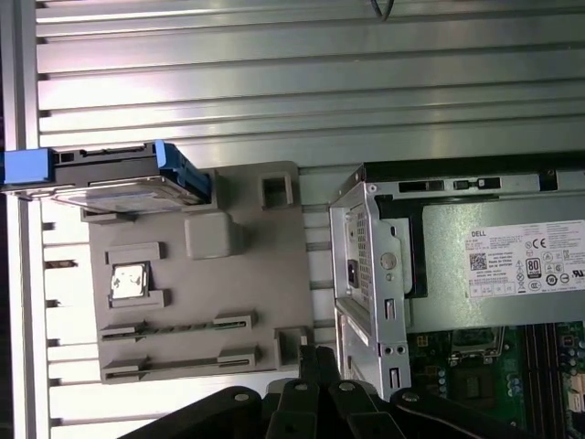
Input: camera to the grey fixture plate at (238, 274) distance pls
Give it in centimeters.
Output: 36.5 cm
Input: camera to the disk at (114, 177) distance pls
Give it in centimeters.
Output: 22.1 cm
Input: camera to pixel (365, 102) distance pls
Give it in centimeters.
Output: 38.3 cm
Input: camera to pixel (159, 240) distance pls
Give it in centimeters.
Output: 36.4 cm
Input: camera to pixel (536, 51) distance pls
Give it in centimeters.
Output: 38.9 cm
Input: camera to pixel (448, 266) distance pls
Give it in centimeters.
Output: 21.7 cm
